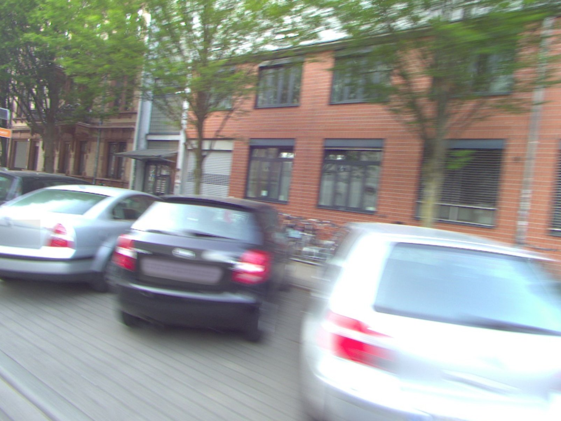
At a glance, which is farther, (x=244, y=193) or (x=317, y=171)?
(x=244, y=193)

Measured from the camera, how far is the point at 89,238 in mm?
4605

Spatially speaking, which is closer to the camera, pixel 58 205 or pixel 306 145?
pixel 58 205

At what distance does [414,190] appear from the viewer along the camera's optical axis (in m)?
11.0

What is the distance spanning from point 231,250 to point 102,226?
2.47 metres

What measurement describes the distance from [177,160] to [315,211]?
8.24m

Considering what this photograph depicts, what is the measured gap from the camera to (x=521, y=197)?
9.29 metres

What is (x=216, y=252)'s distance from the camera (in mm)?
3311

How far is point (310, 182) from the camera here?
43.2 feet

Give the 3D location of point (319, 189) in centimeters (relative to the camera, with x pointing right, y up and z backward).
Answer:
(149, 74, -1306)

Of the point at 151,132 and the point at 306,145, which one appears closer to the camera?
the point at 306,145

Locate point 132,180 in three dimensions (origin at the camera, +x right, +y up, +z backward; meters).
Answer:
(-7.98, 1.58, -19.41)

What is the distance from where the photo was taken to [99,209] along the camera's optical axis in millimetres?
5022

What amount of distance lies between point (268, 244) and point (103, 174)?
67.1 feet

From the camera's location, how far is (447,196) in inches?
412

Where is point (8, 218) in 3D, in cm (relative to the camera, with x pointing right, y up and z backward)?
(-321, -9, -432)

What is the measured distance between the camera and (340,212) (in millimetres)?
12408

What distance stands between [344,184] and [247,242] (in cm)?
1233

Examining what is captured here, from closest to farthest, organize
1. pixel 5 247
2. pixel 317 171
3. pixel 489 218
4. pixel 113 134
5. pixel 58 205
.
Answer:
pixel 5 247 → pixel 58 205 → pixel 489 218 → pixel 317 171 → pixel 113 134

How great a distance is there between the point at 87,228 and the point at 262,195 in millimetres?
12457

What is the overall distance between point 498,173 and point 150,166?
17.1 metres

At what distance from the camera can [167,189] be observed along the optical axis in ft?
60.3

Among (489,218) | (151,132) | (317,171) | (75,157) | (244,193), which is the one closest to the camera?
(489,218)
